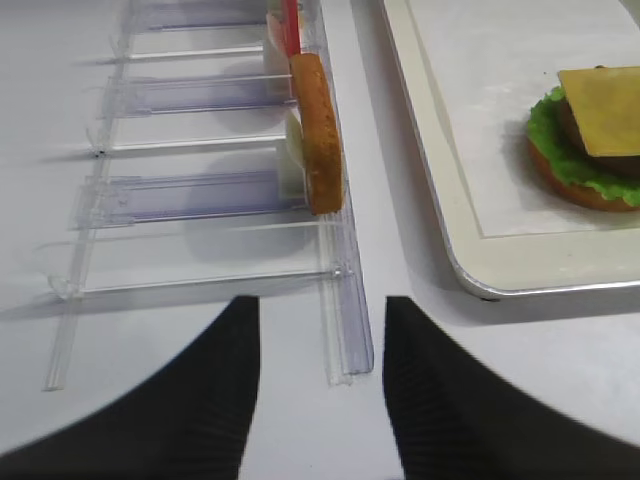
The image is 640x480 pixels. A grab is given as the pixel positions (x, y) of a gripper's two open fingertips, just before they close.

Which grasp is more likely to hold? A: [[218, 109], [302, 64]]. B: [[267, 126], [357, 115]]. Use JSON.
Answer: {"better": "B", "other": "slips"}

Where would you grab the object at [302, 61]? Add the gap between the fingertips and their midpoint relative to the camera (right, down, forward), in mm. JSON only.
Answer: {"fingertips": [[279, 131], [346, 120]], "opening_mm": 41, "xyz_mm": [-5, -54, 291]}

